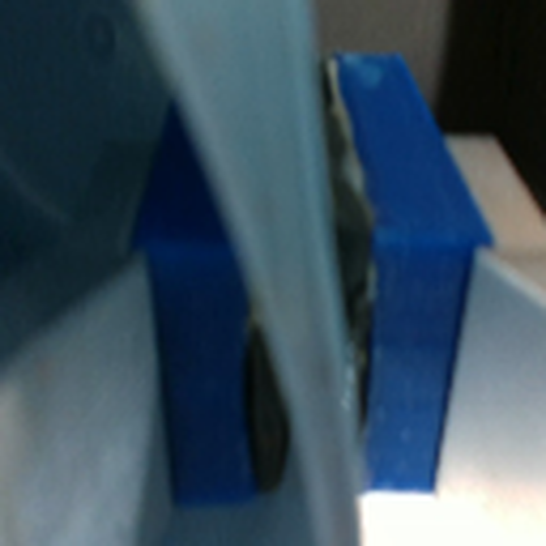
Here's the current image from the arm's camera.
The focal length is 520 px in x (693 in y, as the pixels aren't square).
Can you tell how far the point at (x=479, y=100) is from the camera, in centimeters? 40.5 cm
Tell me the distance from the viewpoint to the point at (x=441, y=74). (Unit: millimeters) 430 mm
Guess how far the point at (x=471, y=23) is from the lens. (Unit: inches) 15.7 in
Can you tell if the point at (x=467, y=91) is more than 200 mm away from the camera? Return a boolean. true
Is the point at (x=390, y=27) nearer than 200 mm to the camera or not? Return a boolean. false
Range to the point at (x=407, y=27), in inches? 18.0 in
